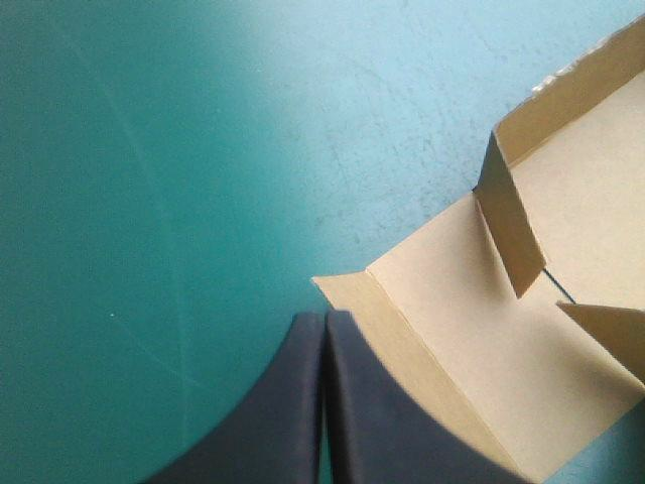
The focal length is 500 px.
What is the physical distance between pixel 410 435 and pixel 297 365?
0.027m

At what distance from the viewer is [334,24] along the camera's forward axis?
315 millimetres

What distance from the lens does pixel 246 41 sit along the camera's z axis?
1.043ft

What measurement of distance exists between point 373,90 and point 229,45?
0.097m

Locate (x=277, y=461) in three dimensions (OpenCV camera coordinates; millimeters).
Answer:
(-5, 30, 62)

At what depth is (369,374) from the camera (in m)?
0.087

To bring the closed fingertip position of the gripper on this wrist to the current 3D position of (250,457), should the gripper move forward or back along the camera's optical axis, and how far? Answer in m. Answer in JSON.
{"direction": "back", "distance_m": 0.057}

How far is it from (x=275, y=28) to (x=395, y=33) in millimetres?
76

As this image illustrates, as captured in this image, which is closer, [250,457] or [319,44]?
[250,457]

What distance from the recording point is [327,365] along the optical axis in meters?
0.098

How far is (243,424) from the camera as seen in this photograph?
72 mm

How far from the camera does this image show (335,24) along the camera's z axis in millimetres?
315

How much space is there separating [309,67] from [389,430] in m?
0.267

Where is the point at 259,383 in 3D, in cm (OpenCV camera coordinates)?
(-1.0, 2.8, 8.5)

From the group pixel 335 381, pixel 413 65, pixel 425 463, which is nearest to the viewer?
pixel 425 463

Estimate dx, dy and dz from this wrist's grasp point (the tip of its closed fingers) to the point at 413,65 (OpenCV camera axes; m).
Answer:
(0.056, -0.123, 0.180)

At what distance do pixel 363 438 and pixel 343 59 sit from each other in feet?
0.886

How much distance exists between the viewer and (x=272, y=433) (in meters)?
0.069

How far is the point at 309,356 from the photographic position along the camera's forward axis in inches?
3.67

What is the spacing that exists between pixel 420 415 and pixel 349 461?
16 mm

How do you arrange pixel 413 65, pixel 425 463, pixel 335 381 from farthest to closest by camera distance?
pixel 413 65
pixel 335 381
pixel 425 463

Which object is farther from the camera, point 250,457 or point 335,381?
point 335,381

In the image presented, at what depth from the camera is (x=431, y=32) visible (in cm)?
30.6

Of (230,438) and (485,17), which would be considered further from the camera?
(485,17)

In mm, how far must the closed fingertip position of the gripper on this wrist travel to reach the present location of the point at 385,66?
223

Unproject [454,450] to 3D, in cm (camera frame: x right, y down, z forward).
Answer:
(1.8, 3.0, 6.5)
